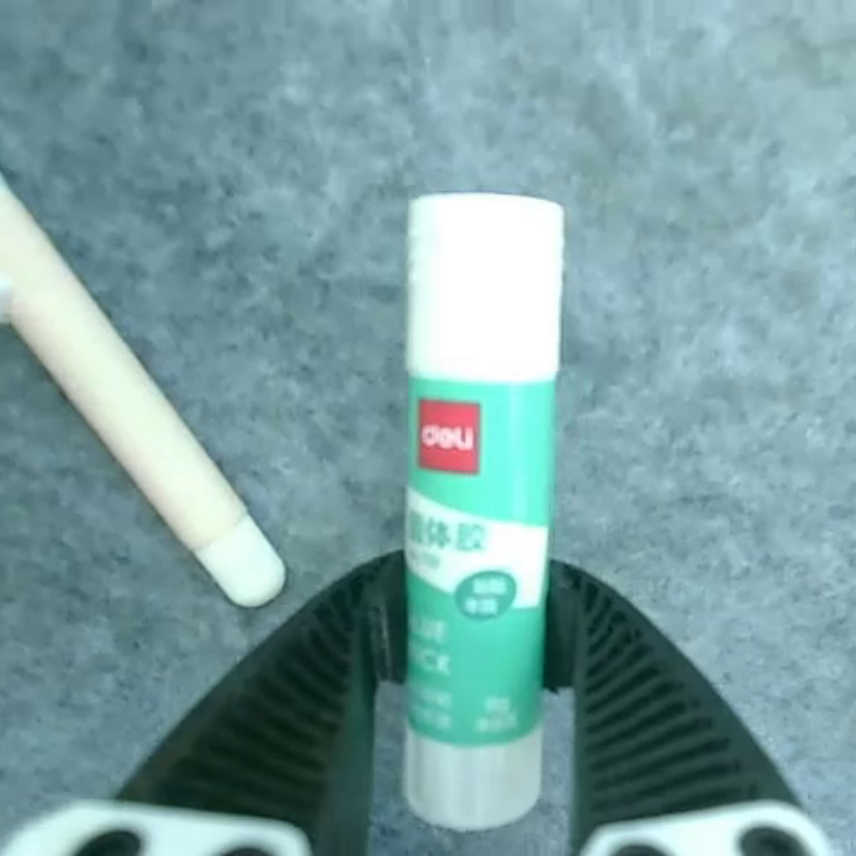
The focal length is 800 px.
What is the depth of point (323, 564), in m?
0.155
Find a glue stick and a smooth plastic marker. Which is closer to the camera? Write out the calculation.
Glue stick: pixel (484, 250), depth ≈ 10.1 cm
Smooth plastic marker: pixel (24, 286), depth ≈ 12.2 cm
Comparison: 10.1 < 12.2
Closer to the camera: glue stick
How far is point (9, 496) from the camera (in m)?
0.152
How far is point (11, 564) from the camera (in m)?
0.156
